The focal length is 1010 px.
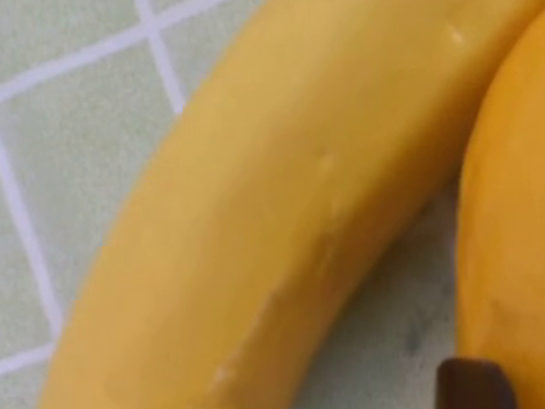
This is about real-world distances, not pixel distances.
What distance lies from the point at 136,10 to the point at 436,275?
7.9cm

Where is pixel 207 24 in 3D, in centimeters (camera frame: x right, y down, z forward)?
(-1.2, -3.4, 19.5)

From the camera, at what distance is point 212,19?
7.65 inches

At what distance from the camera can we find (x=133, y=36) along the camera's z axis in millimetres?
204

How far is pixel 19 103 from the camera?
0.221 metres

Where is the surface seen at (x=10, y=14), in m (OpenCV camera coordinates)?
(-0.054, -0.039, 0.219)

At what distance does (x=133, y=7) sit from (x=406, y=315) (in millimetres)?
81

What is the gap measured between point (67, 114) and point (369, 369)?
0.269 ft

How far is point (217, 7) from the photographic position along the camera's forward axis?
19.3 cm

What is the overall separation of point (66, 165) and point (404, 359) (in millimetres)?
83

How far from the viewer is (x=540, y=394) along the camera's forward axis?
98 millimetres

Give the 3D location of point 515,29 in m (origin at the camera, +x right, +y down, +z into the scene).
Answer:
(0.032, -0.023, 0.133)

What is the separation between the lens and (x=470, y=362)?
11.1cm

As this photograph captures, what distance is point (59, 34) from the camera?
8.39 inches

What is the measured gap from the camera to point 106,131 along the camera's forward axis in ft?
0.692

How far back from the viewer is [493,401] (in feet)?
0.323

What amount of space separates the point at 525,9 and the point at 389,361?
79mm
